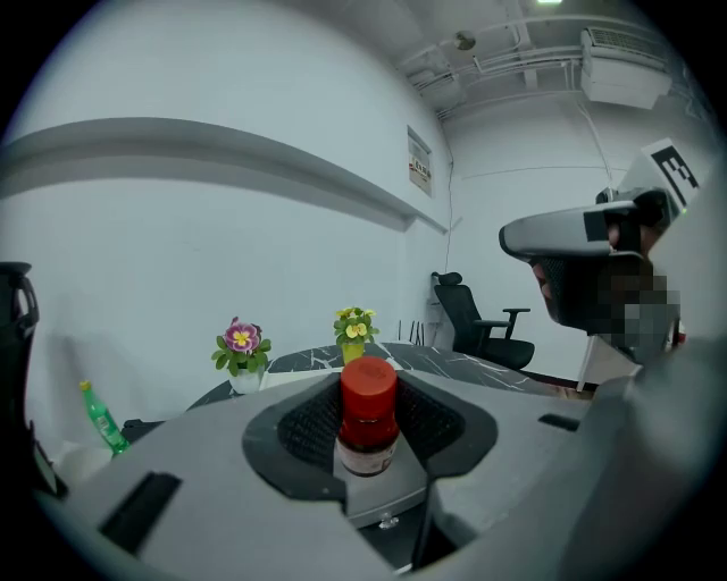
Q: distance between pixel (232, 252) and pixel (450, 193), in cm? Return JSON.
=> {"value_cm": 214.6}
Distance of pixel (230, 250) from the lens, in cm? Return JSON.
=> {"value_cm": 57.4}
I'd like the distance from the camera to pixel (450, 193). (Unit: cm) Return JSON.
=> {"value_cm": 172.9}
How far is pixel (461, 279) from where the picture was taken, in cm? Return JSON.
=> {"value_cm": 163.4}
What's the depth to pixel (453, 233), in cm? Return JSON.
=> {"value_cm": 177.4}
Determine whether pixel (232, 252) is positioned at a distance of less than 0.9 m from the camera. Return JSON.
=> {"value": true}
